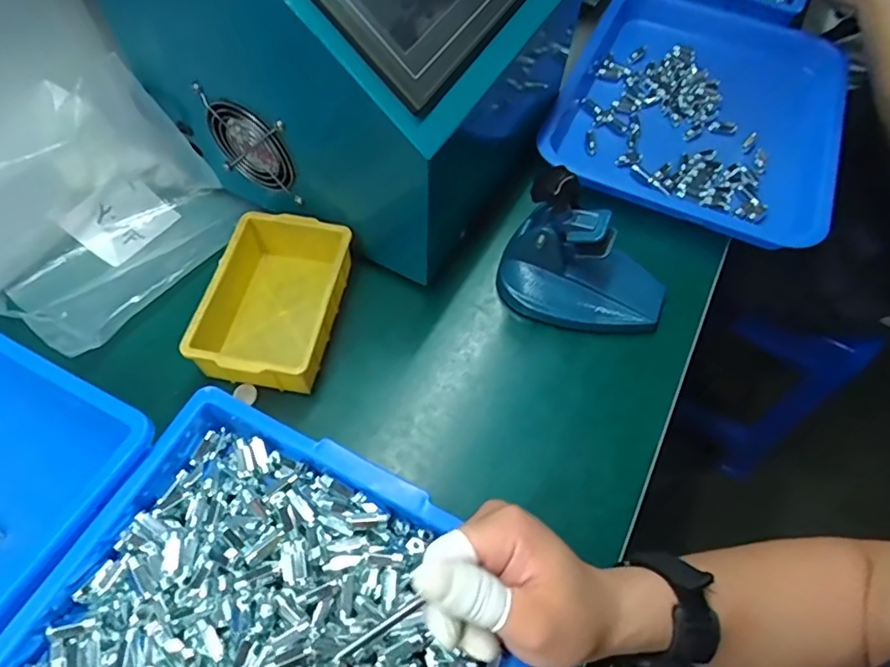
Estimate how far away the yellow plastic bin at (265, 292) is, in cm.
45.7
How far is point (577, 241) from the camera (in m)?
0.418
